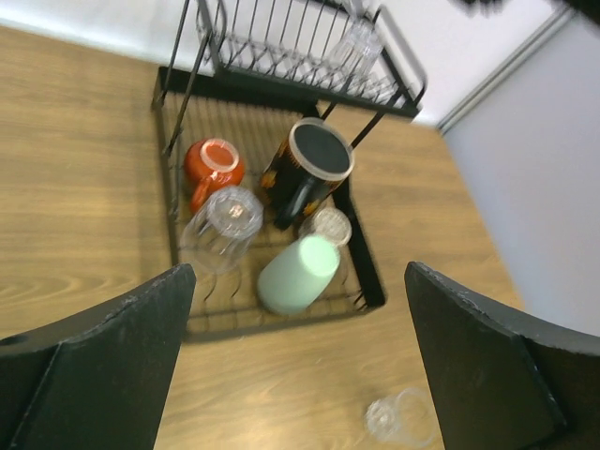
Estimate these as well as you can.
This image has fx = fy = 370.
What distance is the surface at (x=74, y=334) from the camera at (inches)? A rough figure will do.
3 inches
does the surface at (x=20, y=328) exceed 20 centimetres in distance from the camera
yes
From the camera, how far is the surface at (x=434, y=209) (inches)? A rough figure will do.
31 inches
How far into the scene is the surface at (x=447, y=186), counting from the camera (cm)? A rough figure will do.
87 centimetres
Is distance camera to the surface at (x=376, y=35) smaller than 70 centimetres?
yes
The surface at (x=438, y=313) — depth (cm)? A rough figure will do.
11 centimetres
